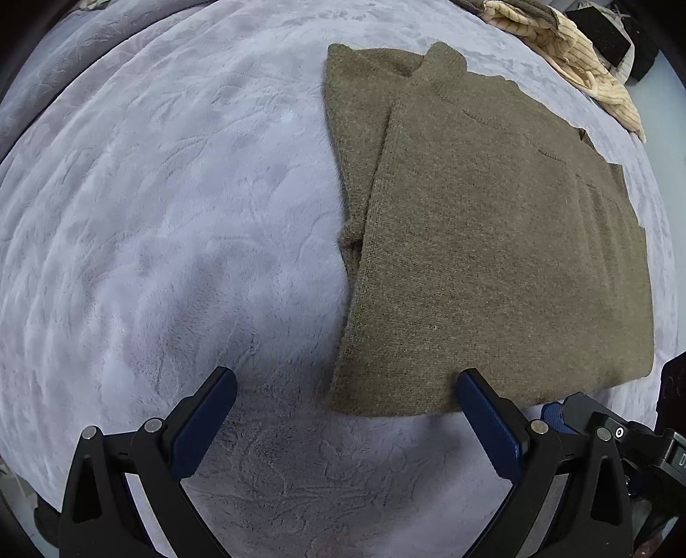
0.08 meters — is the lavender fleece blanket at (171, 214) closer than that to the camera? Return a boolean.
false
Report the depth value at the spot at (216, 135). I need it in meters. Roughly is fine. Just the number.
0.12
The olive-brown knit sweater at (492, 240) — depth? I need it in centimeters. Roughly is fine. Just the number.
13
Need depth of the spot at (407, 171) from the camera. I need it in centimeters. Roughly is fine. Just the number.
13
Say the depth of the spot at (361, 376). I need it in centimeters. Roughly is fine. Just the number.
11
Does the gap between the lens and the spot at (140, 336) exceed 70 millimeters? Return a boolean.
true
